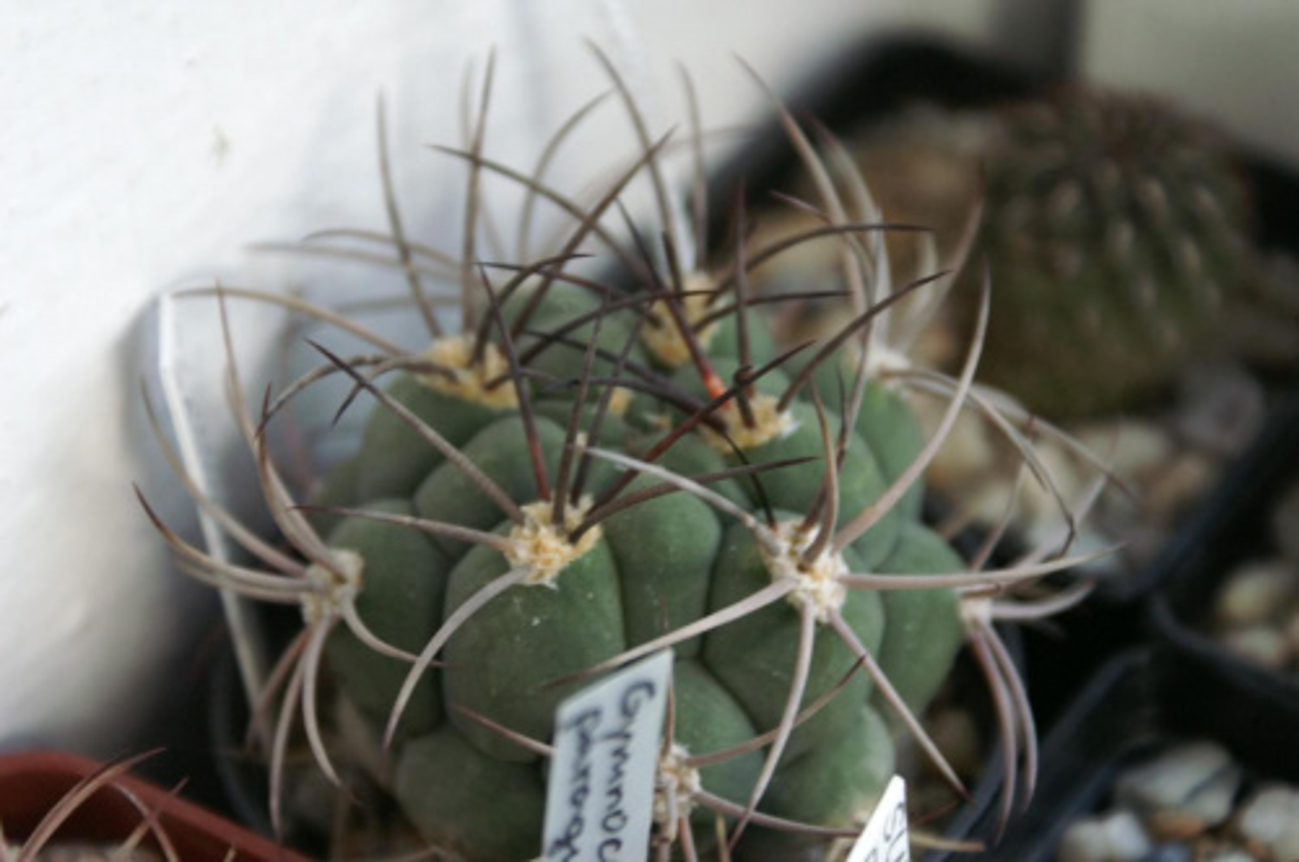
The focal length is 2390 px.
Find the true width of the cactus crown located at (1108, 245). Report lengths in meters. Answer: 0.052 m
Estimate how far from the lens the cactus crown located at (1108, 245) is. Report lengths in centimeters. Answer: 38.3 cm
